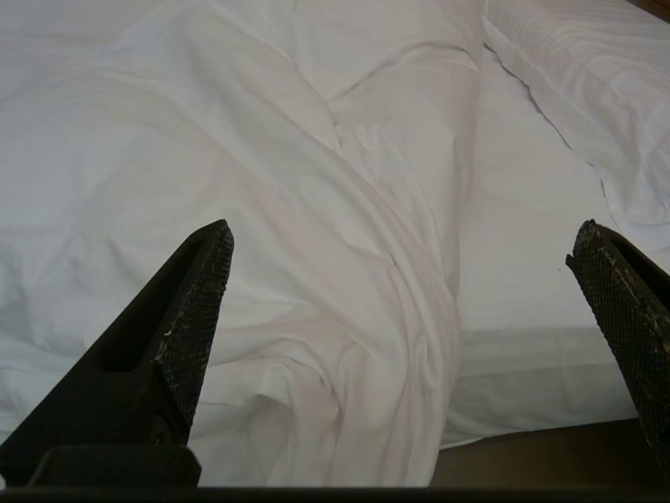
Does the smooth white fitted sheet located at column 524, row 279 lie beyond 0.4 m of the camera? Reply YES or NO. YES
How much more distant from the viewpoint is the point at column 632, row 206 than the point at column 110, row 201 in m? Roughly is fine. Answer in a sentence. The point at column 632, row 206 is more remote from the camera than the point at column 110, row 201 by 0.20 m.
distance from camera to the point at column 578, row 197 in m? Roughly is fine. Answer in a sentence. Relative to the camera, the point at column 578, row 197 sits at a depth of 0.57 m.
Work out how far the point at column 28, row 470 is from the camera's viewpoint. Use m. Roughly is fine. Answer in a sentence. The camera sees the point at column 28, row 470 at a depth of 0.06 m.
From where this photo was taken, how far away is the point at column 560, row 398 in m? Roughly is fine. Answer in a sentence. The point at column 560, row 398 is at a depth of 0.55 m.
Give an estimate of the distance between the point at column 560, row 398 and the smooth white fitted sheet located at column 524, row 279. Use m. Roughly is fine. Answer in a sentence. The point at column 560, row 398 and the smooth white fitted sheet located at column 524, row 279 sit about 0.19 m from each other.
